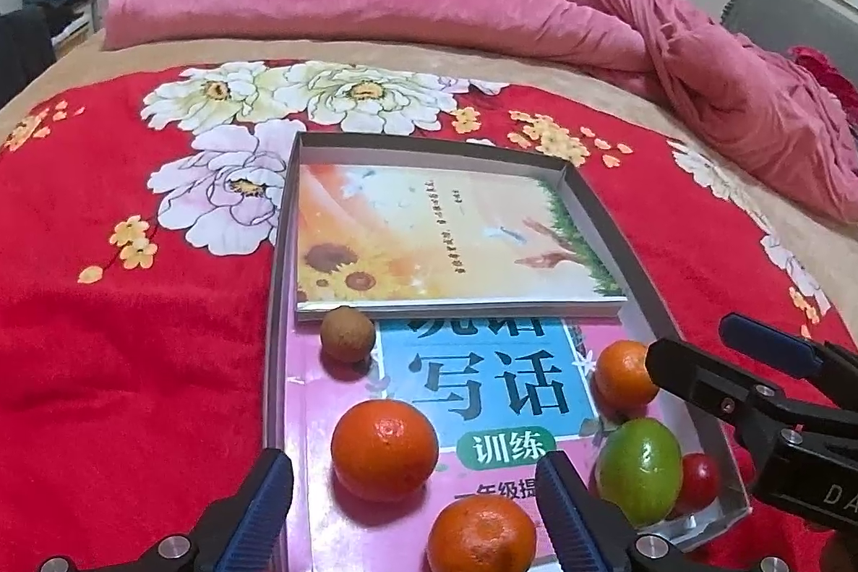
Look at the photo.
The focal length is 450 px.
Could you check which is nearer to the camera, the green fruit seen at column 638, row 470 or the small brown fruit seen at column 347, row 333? The green fruit.
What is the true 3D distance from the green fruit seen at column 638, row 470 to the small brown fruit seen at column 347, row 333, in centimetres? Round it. ~15 cm.
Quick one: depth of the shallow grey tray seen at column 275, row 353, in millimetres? ~193 mm.
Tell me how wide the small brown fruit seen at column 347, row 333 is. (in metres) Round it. ~0.03 m.
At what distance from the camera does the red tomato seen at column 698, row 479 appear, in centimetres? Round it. ~18 cm.
